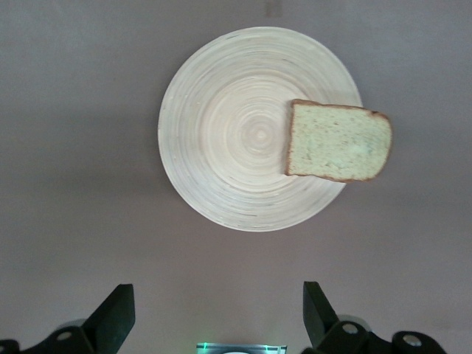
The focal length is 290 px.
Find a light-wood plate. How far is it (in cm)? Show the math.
Position in the image: (229, 147)
Edges: (234, 228), (278, 28)
Size in the image = √((278 − 234)² + (228 − 28)²) = 205 px
True size ≈ 30.3 cm
Distance from the camera = focal length × true size ÷ size in the image = 290 × 30.3 ÷ 205 = 42.9 cm
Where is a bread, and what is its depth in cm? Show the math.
Position in the image: (337, 141)
Edges: (289, 137), (389, 149)
Size in the image = √((389 − 289)² + (149 − 137)²) = 101 px
True size ≈ 14.1 cm
Distance from the camera = focal length × true size ÷ size in the image = 290 × 14.1 ÷ 101 = 40.5 cm
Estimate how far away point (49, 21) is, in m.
0.397
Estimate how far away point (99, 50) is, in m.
0.410
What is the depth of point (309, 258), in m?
0.538
